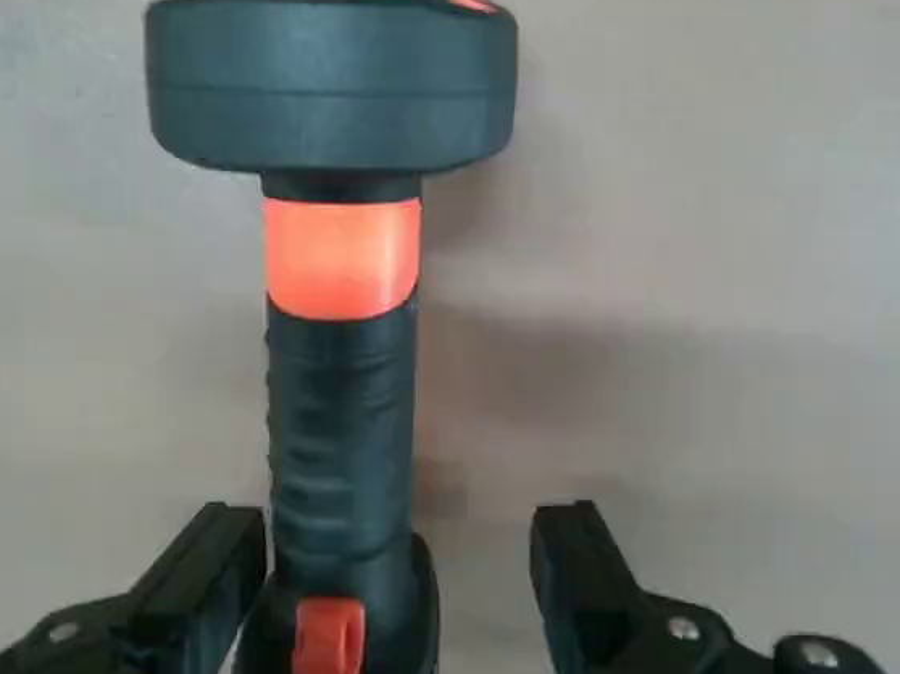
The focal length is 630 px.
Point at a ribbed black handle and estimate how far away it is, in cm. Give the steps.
Pixel: (342, 378)
Edge pixels: (271, 468), (410, 468)
Size in pixels = 410 - 271 = 139 px
Real size ≈ 3.0 cm
Depth = focal length × real size / size in pixels = 630 × 3.0 / 139 = 13.6 cm
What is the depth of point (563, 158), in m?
0.19
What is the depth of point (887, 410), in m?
0.20
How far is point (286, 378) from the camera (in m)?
0.13
